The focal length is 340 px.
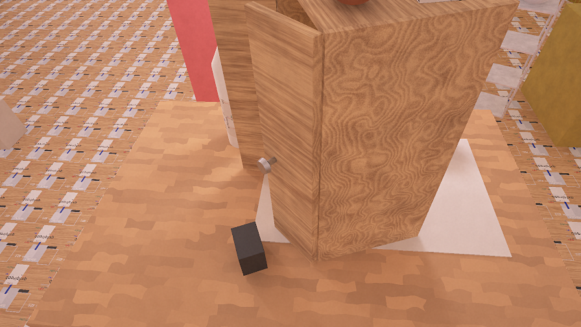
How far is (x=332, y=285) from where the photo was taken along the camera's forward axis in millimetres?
646

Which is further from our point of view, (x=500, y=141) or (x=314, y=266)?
(x=500, y=141)

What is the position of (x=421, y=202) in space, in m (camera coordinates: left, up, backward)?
(-0.236, -0.071, -0.611)

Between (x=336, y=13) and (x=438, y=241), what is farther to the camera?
(x=438, y=241)

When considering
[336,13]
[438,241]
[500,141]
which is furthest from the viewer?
[500,141]

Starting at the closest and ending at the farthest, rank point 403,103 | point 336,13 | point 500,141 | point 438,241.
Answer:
point 336,13 < point 403,103 < point 438,241 < point 500,141

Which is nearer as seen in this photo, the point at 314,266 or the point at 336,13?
the point at 336,13

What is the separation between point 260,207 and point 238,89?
271 mm

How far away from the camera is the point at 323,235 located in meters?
0.607

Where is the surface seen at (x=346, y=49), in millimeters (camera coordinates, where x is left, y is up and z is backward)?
(-58, 118, -350)

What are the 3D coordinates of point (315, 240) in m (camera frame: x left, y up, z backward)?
(-0.046, -0.140, -0.618)

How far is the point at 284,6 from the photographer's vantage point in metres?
0.538

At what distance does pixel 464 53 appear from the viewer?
0.392m

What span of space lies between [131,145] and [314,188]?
195.2 cm

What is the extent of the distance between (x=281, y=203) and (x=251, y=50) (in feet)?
0.969

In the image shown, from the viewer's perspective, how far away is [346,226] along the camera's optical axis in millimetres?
606

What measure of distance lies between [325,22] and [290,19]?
0.038 metres

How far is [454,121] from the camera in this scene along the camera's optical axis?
0.474 metres

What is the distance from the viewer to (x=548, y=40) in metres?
2.091

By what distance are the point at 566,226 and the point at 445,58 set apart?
1.733m

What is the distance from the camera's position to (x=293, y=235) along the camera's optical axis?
670 millimetres

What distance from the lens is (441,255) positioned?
0.677 meters

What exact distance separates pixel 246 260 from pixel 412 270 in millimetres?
321
